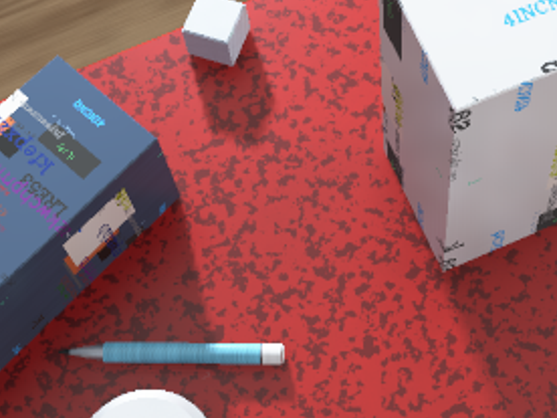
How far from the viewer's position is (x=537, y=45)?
492 millimetres

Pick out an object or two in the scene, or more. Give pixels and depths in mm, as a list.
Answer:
- pen [180, 352]: 636 mm

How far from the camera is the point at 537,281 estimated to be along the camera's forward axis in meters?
0.643

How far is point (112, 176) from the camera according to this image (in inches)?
23.99

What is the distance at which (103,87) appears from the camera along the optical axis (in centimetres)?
70.7
